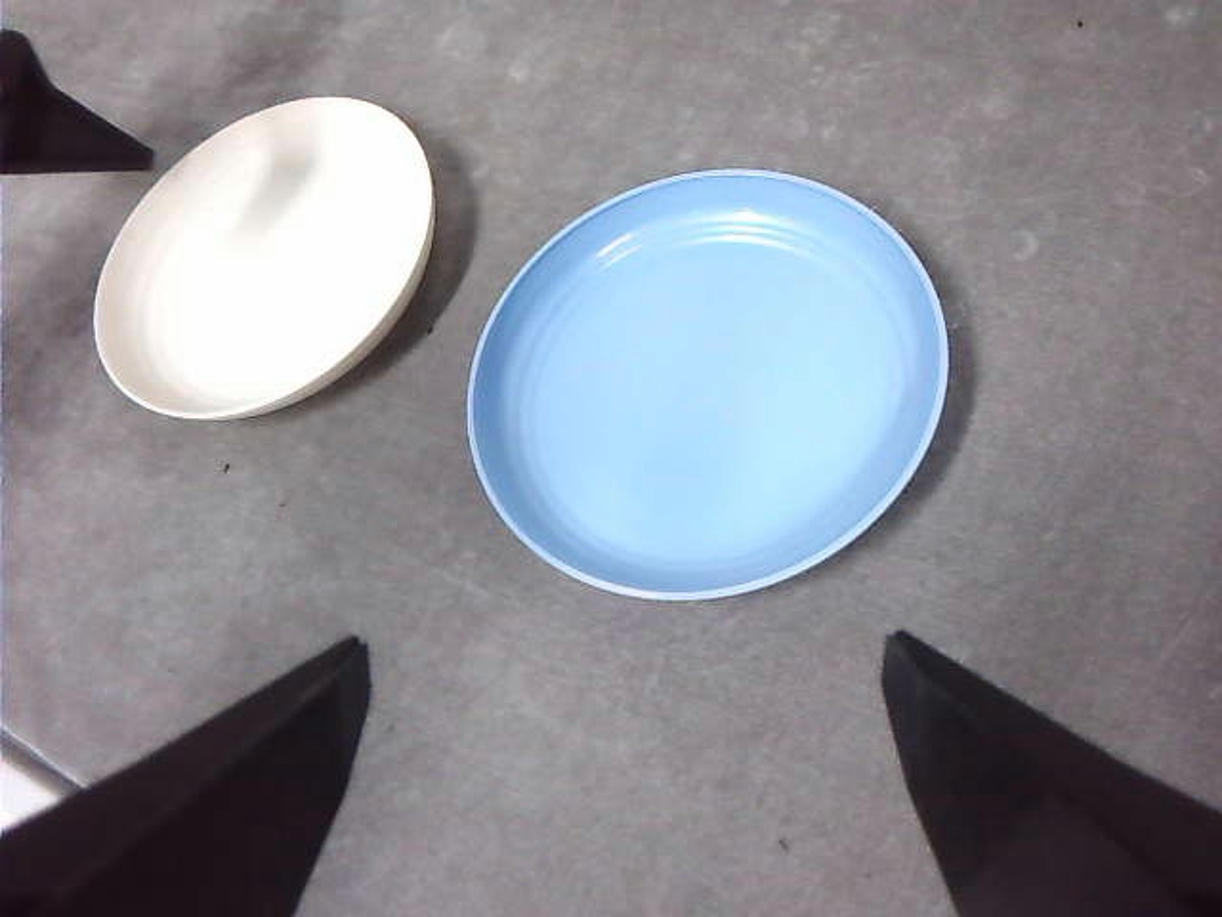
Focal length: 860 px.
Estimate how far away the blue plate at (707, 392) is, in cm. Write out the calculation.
True size ≈ 19.6 cm
Edge pixels: (490, 494), (927, 275)
Size in pixels = √((927 − 490)² + (494 − 275)²) = 489 px
Distance from the camera = focal length × true size / size in pixels = 860 × 19.6 / 489 = 34.5 cm
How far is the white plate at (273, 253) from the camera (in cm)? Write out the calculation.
True size ≈ 19.5 cm
Edge pixels: (116, 383), (417, 142)
Size in pixels = √((417 − 116)² + (383 − 142)²) = 386 px
Distance from the camera = focal length × true size / size in pixels = 860 × 19.5 / 386 = 43.4 cm
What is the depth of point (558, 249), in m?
0.399
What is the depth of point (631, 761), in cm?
32.4
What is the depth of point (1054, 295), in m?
0.353
